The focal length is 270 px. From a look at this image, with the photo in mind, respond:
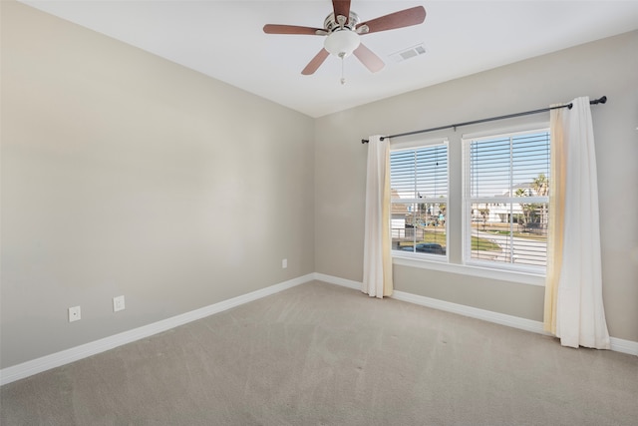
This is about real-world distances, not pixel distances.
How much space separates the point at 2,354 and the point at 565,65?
17.0 ft

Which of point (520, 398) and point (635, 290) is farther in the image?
point (635, 290)

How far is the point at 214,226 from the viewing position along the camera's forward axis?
3.19m

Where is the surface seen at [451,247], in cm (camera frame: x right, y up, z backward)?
(157, -42, -323)

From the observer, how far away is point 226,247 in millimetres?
3311

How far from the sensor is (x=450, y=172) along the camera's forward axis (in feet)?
10.6

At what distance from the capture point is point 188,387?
6.15ft

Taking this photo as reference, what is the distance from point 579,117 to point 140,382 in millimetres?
4115

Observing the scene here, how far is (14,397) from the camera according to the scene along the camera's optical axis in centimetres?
178

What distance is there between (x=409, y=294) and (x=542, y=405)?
1.84 meters

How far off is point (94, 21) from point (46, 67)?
0.52 metres

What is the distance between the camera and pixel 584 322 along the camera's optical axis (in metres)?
2.36

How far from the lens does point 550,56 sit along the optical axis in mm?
2605

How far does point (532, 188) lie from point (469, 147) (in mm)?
766

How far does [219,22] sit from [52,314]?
2.66 m

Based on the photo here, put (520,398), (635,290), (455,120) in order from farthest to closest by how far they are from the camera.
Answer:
(455,120) > (635,290) > (520,398)

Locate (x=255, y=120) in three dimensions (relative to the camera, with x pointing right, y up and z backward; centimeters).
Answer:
(-85, 124, -362)

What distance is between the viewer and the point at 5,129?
1913mm

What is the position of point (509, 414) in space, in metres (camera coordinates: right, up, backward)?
(1.15, -1.21, -1.64)

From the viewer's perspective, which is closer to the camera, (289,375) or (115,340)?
(289,375)

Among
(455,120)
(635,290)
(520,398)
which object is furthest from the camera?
(455,120)

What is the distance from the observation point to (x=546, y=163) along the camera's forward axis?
106 inches

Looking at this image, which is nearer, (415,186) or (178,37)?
(178,37)
